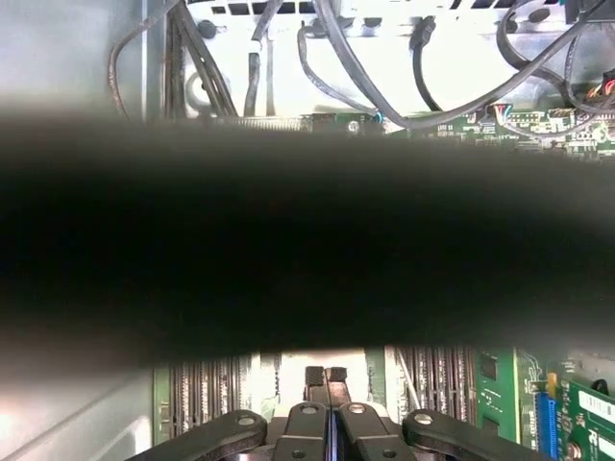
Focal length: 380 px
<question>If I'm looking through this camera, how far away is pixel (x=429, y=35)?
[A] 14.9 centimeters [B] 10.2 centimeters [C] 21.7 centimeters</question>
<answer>C</answer>
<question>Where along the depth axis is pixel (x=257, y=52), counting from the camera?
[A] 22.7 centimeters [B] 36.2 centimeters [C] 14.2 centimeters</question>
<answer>A</answer>
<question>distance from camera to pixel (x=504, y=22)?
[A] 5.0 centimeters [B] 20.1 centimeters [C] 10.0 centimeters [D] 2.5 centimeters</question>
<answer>B</answer>
